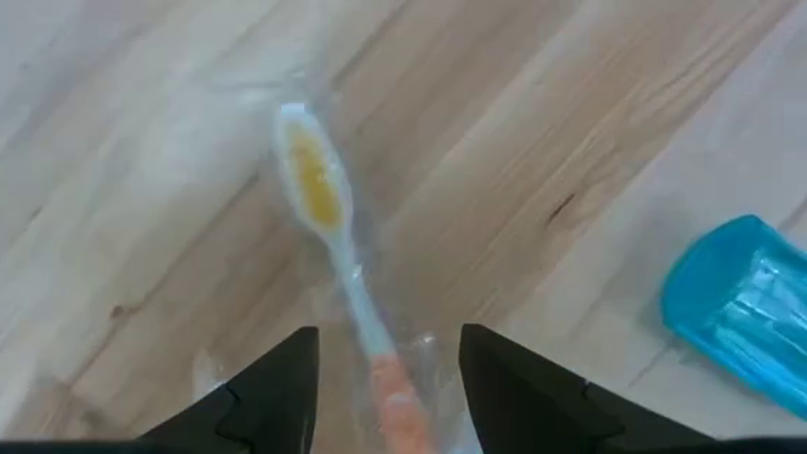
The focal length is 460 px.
Prompt: Test item: indicate whether the toothbrush at <313, 176> is located left or right of the gripper.
Response: left

Prompt: What's the depth to the toothbrush at <313, 176>? A rough figure will do.
Response: around 5 inches

Prompt: According to the camera on the gripper, do we move up or down to point at the toothbrush at <313, 176>?
Response: up

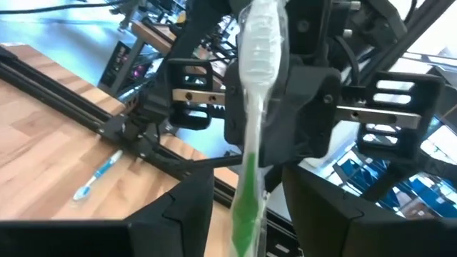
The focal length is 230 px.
Prompt: Test item: indicate whether the toothbrush at <81, 193> is located left or right of the gripper.
Response: left

Prompt: What's the depth to the toothbrush at <81, 193>? A rough figure will do.
Response: around 16 inches

Prompt: According to the camera on the gripper, do we move up or down to point at the toothbrush at <81, 193>?
Response: down

